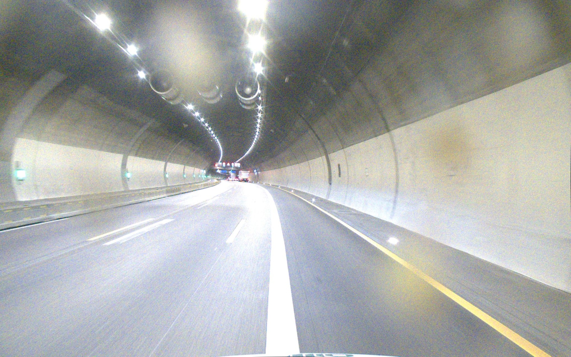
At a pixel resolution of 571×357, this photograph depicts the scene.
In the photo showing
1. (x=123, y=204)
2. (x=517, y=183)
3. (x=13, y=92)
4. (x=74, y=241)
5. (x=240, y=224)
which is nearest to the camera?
(x=517, y=183)

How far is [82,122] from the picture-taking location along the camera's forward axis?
29.7m

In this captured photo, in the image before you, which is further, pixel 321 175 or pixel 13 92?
pixel 321 175

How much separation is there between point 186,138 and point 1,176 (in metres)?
40.9

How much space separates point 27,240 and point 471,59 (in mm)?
10535

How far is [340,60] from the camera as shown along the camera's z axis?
16883 millimetres

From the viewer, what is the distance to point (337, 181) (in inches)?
1203

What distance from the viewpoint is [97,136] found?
33.5 meters

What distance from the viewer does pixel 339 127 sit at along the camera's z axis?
2504 cm

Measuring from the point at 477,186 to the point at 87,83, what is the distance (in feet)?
72.6

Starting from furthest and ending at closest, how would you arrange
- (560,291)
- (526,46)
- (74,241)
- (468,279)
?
(74,241), (526,46), (468,279), (560,291)

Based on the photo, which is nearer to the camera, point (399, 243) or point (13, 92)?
point (399, 243)

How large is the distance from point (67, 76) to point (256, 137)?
2103 inches

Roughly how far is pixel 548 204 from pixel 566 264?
1067mm

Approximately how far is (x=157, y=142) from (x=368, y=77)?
38700 mm

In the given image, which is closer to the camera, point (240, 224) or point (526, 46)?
point (526, 46)

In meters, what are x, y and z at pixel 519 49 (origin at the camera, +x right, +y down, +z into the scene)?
(3.58, -1.88, 7.50)

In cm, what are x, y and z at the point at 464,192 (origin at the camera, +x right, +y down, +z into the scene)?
(389, 37, 1069)

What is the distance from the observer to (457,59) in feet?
31.4

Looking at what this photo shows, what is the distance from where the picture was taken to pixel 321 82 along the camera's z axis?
21.3 m

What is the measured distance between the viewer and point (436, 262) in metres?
8.28

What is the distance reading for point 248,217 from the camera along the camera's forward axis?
17807mm

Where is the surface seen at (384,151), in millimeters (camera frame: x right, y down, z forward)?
(3558, -859, 18009)
